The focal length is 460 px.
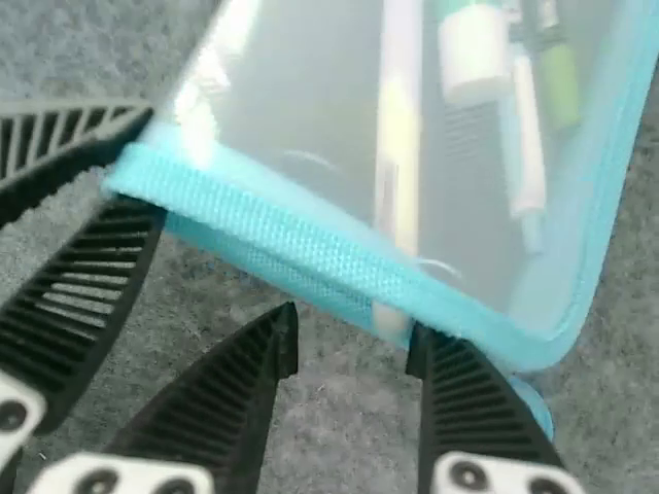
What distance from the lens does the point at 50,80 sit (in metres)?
0.19

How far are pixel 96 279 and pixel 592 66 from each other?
0.19m

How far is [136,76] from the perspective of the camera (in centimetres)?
19.0

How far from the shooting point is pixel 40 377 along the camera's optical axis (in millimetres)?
88

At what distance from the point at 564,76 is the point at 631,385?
153 millimetres

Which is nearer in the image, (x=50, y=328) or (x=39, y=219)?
(x=50, y=328)

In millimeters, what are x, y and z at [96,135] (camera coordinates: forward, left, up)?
(101, 53, 24)

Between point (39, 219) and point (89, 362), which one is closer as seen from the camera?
point (89, 362)

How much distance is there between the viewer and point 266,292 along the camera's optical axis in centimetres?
21.1

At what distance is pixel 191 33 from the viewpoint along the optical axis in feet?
0.61

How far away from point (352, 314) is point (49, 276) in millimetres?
77

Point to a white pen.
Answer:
(397, 153)

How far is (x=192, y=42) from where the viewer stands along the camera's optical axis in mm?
187

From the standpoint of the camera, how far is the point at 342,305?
13.6 cm

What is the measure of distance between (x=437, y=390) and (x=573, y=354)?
15.7 cm

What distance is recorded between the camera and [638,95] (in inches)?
7.32

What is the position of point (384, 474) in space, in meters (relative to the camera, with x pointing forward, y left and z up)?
(0.235, -0.023, -0.115)
